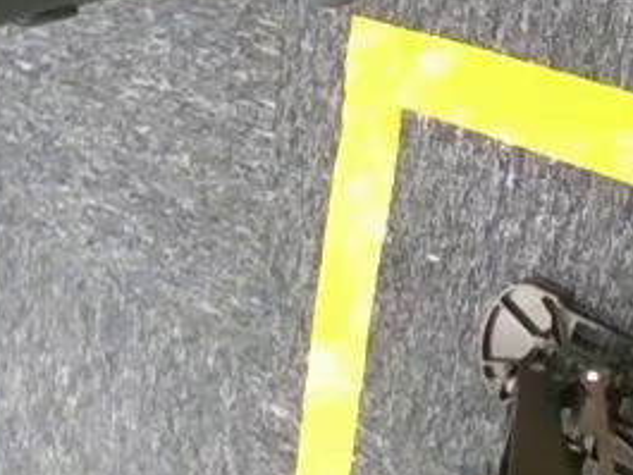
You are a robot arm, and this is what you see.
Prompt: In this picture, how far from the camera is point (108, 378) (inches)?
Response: 42.4 inches

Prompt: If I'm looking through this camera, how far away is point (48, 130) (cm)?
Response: 104.6 centimeters

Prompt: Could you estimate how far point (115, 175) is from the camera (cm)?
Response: 99.7 centimeters

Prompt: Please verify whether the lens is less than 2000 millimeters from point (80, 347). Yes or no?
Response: yes

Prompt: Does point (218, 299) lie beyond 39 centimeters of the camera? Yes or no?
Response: yes

